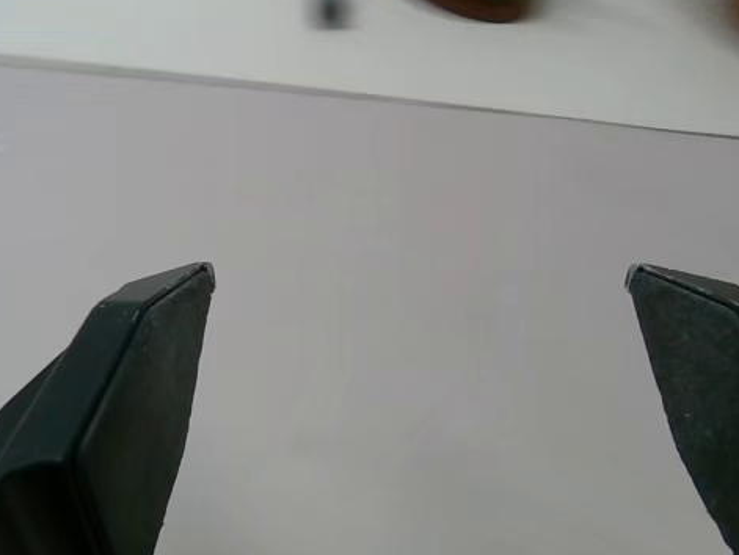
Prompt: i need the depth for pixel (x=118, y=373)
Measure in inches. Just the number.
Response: 2.6

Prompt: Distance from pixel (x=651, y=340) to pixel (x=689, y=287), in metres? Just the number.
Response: 0.014

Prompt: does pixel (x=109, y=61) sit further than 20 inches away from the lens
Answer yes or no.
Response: no

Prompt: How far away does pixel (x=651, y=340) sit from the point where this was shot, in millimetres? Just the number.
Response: 98

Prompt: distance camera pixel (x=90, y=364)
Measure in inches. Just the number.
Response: 2.6

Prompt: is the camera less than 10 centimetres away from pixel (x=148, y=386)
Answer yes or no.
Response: yes

